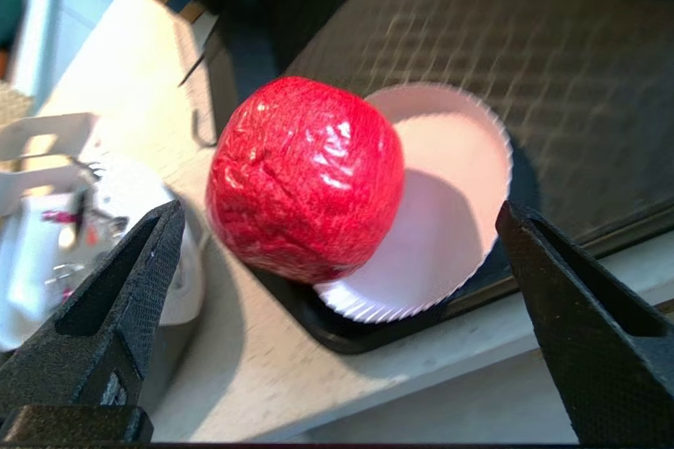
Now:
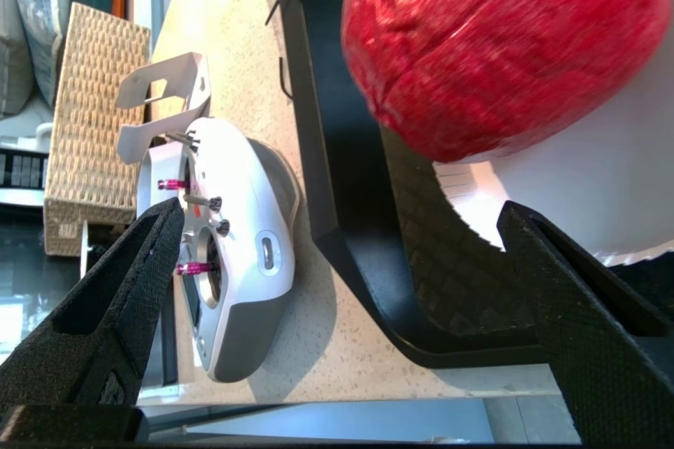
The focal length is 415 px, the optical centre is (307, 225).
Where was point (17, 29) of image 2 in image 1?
out of view
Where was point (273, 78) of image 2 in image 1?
[183, 131]
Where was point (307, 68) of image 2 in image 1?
[232, 103]
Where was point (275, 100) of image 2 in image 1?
[184, 149]
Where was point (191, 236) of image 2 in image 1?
[79, 270]
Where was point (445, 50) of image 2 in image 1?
moved
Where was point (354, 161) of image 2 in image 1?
hidden
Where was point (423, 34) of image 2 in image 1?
moved
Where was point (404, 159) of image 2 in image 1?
hidden
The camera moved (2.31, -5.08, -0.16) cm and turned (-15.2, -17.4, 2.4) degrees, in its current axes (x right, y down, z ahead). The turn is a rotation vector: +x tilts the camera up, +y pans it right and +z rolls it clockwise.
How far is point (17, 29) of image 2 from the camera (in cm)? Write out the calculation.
In image 1: out of view, so can't triangulate
Estimated depth ≈ 111.9 cm
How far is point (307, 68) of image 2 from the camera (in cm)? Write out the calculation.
In image 1: (232, 103)
Lens distortion: small
With the camera's turn undone = (232, 103) rotated by (15.2, 17.4, -2.4) degrees = (350, -28)
Parallax in y = -28 - 68 = -96 px
Pixels from centre = -28 - 225 = -253 px
Depth = (focal length · move down - pixels from centre · move ahead) / parallax = (415 · (-5.08) - (-253) · (-0.16)) / (-96) = (-2108.2 - 40.48) / (-96) = -2148.68 / (-96) = 22.4 cm
